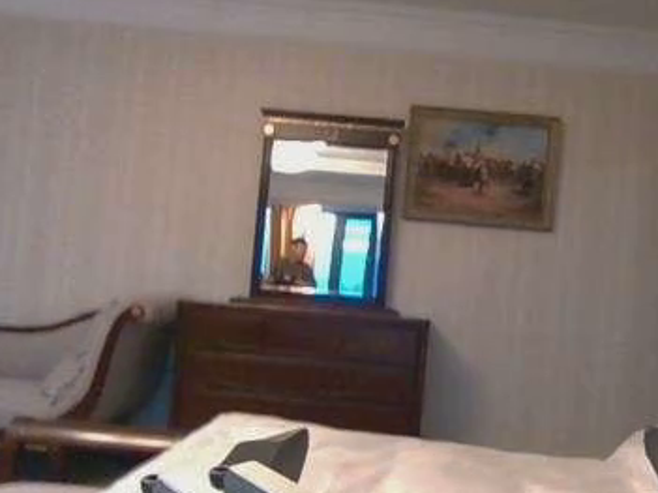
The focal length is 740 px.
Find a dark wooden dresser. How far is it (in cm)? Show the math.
Position in the image: (325, 366)
Edge pixels: (176, 364), (424, 370)
Span in pixels = √((424 - 176)² + (370 - 364)²) = 248 px
Actual span ≈ 110.6 cm
Distance from the camera = focal length · actual span / span in pixels = 740 · 110.6 / 248 = 330.0 cm
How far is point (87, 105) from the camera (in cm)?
377.3
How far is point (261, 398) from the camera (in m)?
3.294
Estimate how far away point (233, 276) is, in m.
3.770
